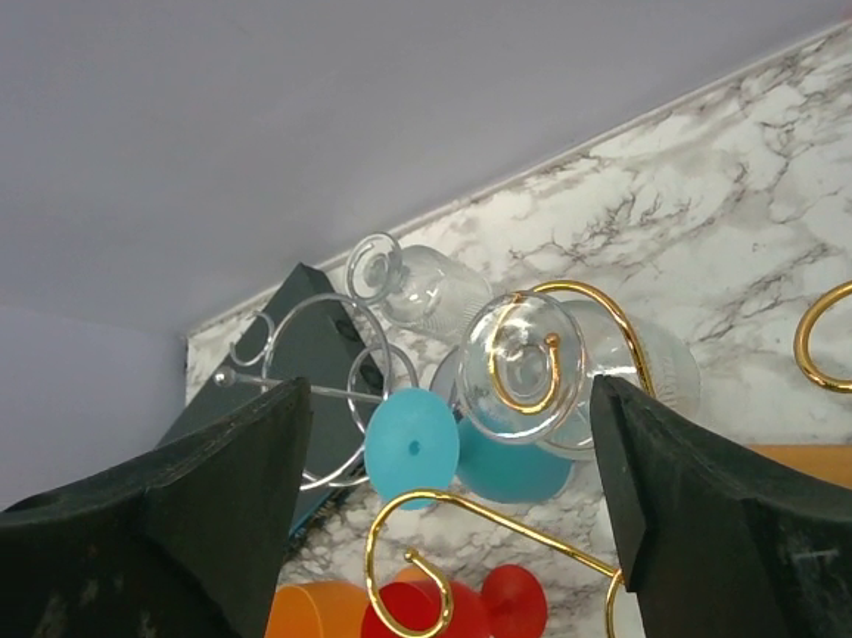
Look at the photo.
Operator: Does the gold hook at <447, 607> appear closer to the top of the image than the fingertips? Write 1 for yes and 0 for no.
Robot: 0
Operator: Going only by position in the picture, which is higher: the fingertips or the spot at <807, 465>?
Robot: the fingertips
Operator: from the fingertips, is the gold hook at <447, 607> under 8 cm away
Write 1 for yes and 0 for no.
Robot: 0
